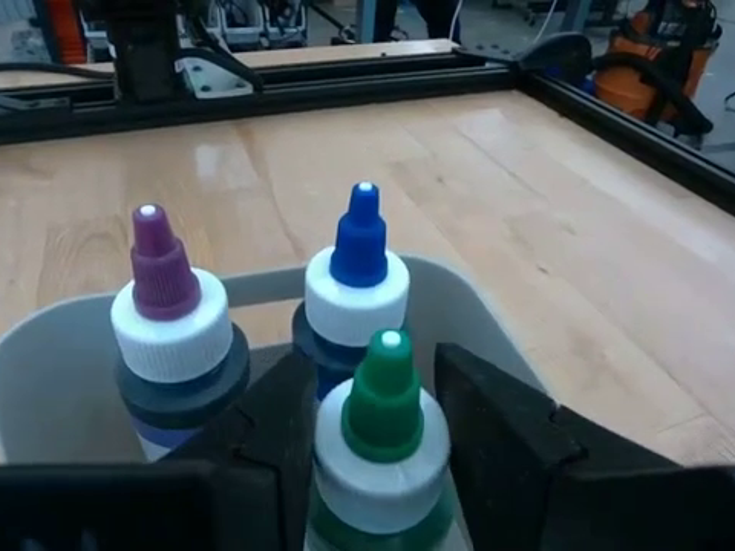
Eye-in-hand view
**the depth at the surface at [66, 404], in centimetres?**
The z-distance from the camera to the surface at [66, 404] is 13.6 cm.

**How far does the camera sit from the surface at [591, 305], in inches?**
In this image, the depth of the surface at [591, 305] is roughly 11.0 in.

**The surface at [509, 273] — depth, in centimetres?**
Along the camera's viewing axis, the surface at [509, 273] is 29.4 cm out.

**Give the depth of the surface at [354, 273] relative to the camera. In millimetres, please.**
Relative to the camera, the surface at [354, 273] sits at a depth of 122 mm.

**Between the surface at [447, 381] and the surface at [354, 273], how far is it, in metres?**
The direct distance between the surface at [354, 273] and the surface at [447, 381] works out to 0.039 m.

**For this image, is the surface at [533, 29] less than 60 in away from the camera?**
nope

